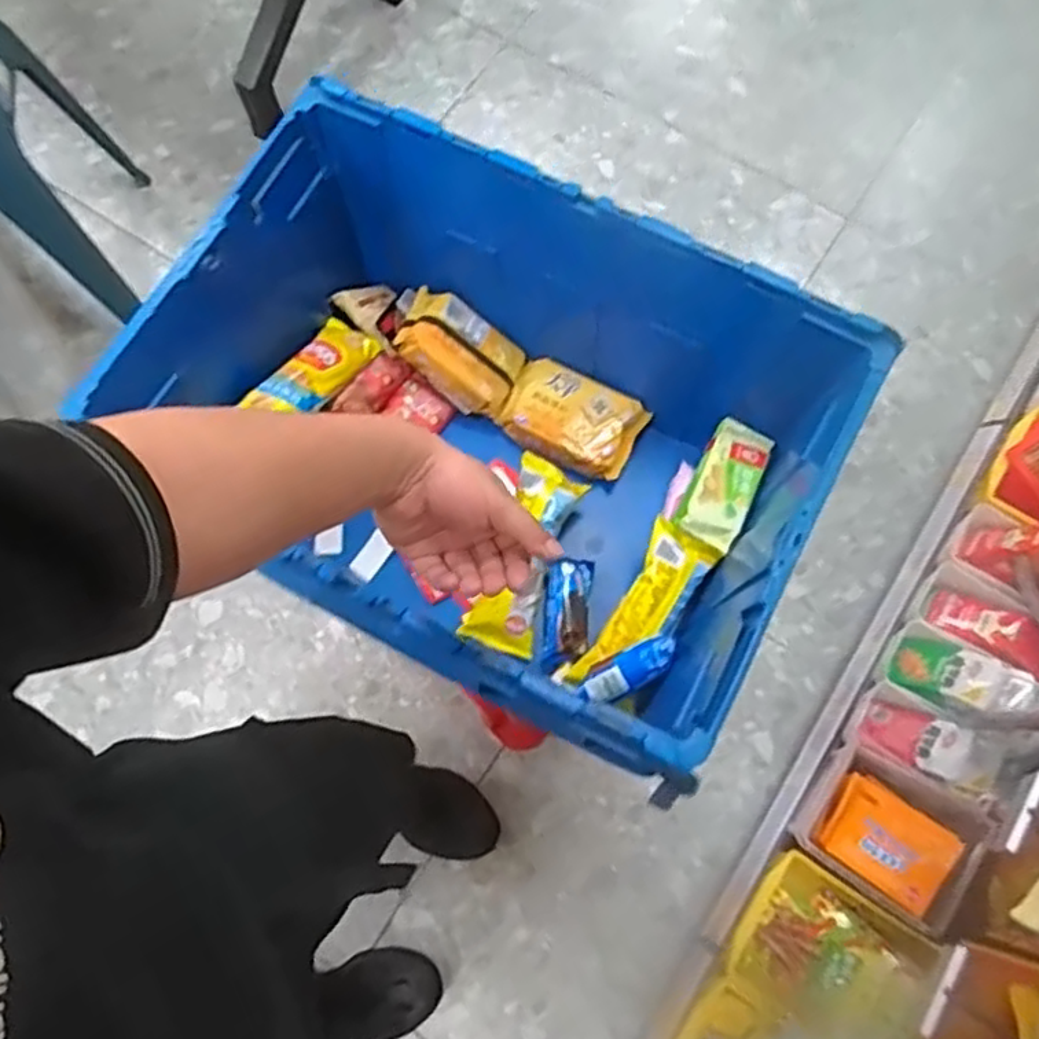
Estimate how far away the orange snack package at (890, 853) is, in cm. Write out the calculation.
Endpoints: (832, 803), (945, 883)
True span ≈ 17.4 cm
Apparent span = √((945 − 832)² + (883 − 803)²) = 138 px
Focal length ≈ 840 px
Depth = focal length × true span ÷ apparent span = 840 × 17.4 ÷ 138 = 105.9 cm
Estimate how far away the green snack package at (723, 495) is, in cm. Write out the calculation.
Endpoints: (751, 429), (698, 540)
True span ≈ 12.8 cm
Apparent span = √((751 − 698)² + (540 − 429)²) = 123 px
Depth = focal length × true span ÷ apparent span = 840 × 12.8 ÷ 123 = 87.4 cm
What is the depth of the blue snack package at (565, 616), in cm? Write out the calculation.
Endpoints: (565, 557), (553, 673)
True span ≈ 12.6 cm
Apparent span = √((565 − 553)² + (673 − 557)²) = 117 px
Depth = focal length × true span ÷ apparent span = 840 × 12.6 ÷ 117 = 90.5 cm
